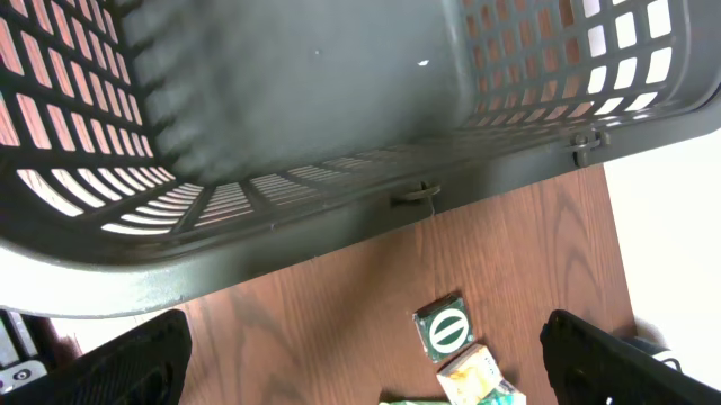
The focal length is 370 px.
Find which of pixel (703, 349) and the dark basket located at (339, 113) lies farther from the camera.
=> pixel (703, 349)
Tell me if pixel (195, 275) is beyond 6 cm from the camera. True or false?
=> true
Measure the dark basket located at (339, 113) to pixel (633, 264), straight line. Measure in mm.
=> 528 mm
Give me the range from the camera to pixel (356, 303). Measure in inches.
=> 17 in
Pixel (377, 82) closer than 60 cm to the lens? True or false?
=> true
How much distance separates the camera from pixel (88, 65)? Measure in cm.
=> 24 cm
